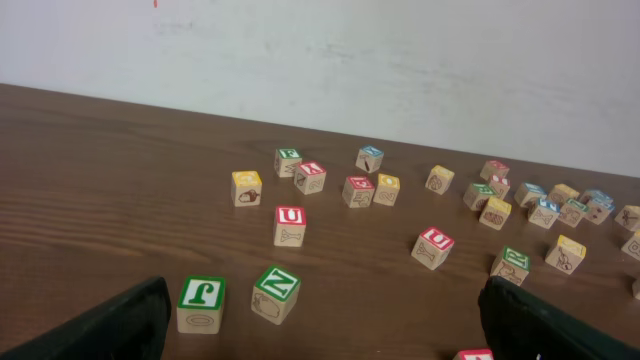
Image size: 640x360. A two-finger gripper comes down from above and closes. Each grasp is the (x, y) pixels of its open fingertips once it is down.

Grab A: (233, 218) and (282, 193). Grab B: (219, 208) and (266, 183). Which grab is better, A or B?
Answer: B

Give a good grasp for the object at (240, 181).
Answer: [[222, 196], [266, 194]]

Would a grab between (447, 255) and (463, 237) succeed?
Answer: No

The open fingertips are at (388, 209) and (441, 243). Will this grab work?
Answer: No

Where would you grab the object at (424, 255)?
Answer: [[401, 233], [455, 280]]

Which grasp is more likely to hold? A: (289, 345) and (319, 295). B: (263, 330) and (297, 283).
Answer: B

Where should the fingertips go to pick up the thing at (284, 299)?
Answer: [[249, 286], [301, 316]]

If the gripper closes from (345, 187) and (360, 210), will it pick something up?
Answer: Yes

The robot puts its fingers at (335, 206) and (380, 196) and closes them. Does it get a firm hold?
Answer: No

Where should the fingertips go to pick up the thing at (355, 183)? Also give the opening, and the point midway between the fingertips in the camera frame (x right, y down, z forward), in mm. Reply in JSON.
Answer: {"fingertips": [[334, 189], [367, 211]], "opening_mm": 56, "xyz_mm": [37, 26, 427]}

